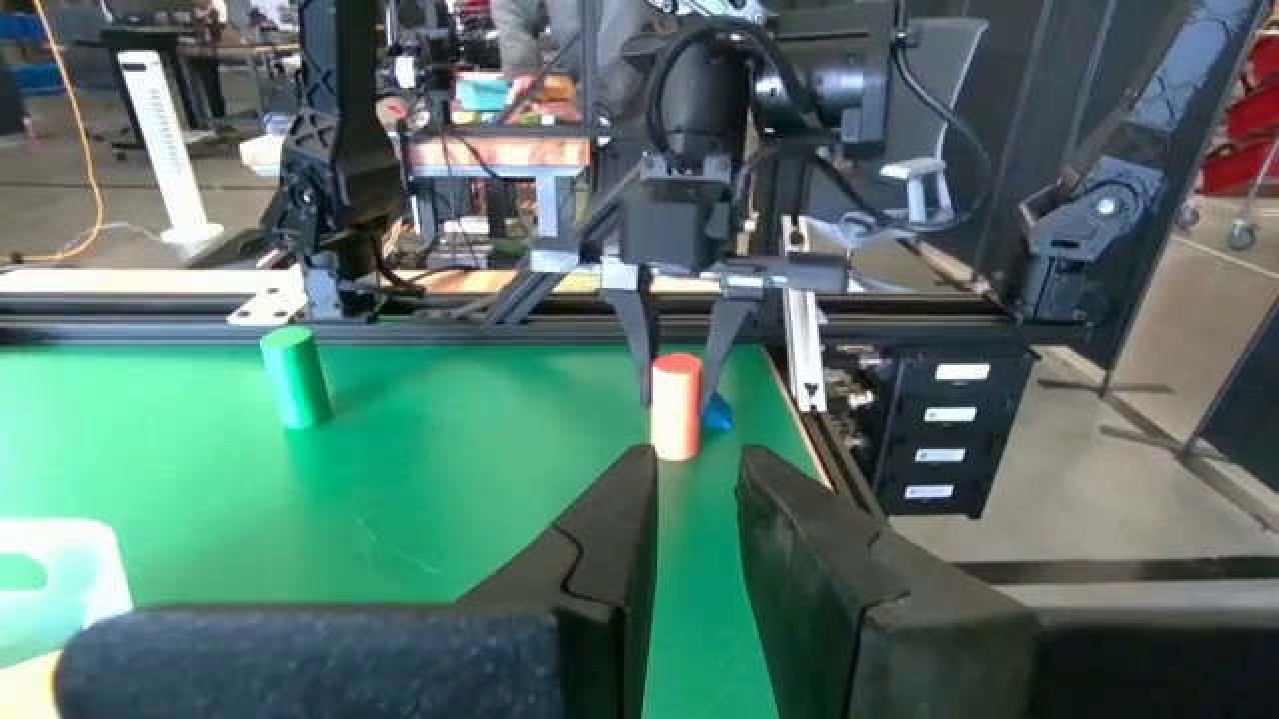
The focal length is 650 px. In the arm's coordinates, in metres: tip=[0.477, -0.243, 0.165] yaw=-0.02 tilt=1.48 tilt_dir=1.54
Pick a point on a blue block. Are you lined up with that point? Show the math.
Blue block: at (714, 416)
Spot straight below the gripper: below the image
Error right in the image ≈ 0.040 m
Error up in the image ≈ 0.282 m
Image right, in the arm's axes = (cos(yaw), sin(yaw)) = (cos(-0.02), sin(-0.02)) = (1.000, -0.020)
Image up, in the arm's axes = (-sin(yaw), cos(yaw)) = (0.020, 1.000)
Move = error right × image right + error up × image up = 0.040 × (1.000, -0.020) + 0.282 × (0.020, 1.000) = (0.046, 0.281) m
Goal = tip + move = (0.477, -0.243) + (0.046, 0.281) = (0.523, 0.038) m
Distance to move = √(0.046² + 0.281²) = 0.285 m
Lined up (within 0.02 m)? 0.285 ≥ 0.02, so no
